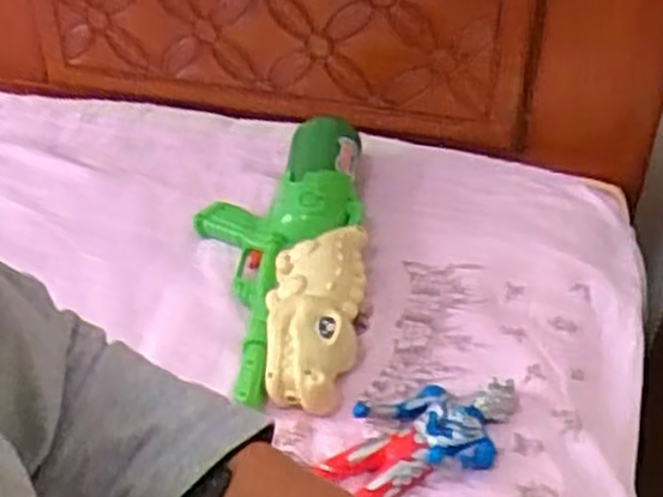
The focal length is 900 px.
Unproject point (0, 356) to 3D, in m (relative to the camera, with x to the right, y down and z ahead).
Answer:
(-0.113, 0.037, 0.302)

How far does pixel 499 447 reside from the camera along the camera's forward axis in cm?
71.2

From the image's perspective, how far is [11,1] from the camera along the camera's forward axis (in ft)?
3.50

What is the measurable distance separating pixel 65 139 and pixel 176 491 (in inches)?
30.62

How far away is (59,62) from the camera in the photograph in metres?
1.10

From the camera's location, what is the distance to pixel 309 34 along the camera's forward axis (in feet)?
3.24

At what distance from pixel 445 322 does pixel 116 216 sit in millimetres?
361

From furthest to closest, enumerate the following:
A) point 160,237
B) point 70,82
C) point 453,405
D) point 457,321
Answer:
point 70,82, point 160,237, point 457,321, point 453,405

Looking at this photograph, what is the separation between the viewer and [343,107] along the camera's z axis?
1.03 metres

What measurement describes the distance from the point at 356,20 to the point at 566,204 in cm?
29.0

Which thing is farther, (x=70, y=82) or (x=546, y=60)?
(x=70, y=82)

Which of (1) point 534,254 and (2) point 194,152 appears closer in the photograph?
(1) point 534,254

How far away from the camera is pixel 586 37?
3.037ft

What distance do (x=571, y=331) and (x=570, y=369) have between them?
0.04m

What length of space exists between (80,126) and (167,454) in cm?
78.3

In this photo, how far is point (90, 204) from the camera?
946 millimetres

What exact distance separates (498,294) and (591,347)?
0.09m

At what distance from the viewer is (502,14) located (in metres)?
0.91

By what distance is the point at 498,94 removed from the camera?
99.5 cm

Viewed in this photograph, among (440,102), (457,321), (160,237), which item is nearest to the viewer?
(457,321)

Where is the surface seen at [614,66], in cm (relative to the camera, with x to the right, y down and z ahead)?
(29.3, -18.9, 95.1)

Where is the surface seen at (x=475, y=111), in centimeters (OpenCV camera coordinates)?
(15.8, -15.0, 100.3)

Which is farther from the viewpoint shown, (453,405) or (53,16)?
(53,16)
